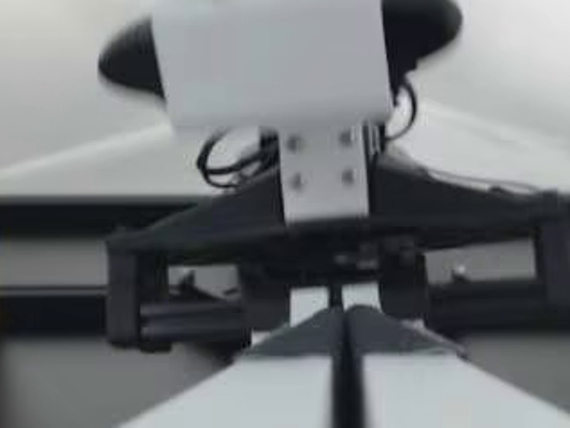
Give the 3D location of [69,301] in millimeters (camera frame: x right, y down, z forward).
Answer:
(-145, 59, 784)

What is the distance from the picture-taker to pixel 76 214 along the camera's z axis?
36.71 inches

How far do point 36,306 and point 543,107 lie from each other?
0.48 metres

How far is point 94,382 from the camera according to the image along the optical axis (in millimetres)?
712

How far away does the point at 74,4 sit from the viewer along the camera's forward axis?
3.198ft

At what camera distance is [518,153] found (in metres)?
1.02

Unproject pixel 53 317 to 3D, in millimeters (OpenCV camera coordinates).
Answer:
(-157, 70, 787)

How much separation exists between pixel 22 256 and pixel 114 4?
0.24 meters

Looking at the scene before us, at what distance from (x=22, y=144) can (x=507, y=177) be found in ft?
1.37

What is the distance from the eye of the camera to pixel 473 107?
1.03m

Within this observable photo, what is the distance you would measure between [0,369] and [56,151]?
329 mm

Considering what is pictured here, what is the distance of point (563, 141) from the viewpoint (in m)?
1.01

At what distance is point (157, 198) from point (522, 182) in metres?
0.31

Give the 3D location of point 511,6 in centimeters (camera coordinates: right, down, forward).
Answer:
(19.3, -17.7, 97.8)

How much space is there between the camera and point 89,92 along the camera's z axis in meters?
1.01

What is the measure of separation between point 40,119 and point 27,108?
1.4 cm

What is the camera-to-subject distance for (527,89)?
1004 mm

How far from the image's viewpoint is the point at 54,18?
0.98 metres
